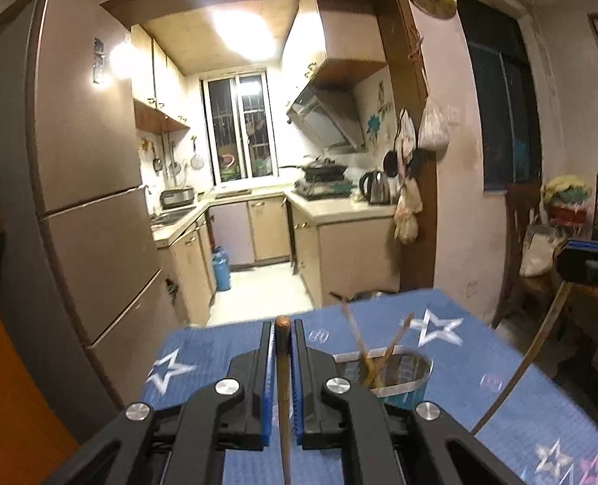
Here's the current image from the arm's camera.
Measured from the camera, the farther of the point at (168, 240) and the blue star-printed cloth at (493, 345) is the point at (168, 240).
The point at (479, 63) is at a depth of 1.228 metres.
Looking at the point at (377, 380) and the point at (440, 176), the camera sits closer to the point at (377, 380).
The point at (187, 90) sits 2.872 metres from the camera.
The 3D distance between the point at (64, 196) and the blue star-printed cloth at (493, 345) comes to 1.053 metres.
